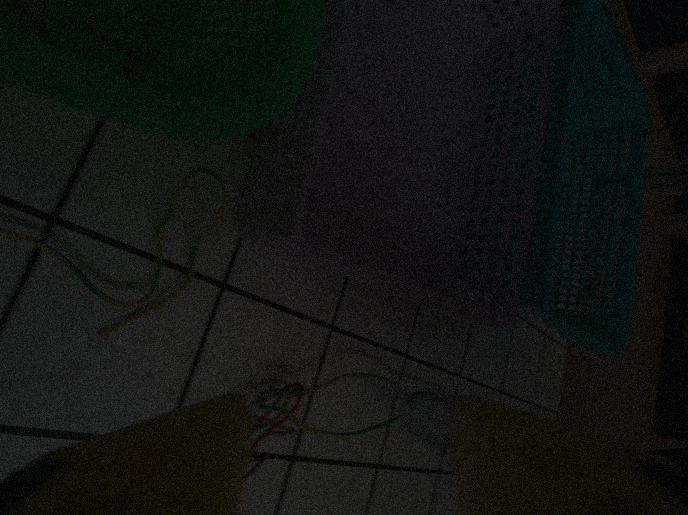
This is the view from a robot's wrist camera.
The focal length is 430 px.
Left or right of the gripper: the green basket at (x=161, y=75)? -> left
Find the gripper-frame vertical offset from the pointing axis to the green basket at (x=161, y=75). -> up: 0.060m
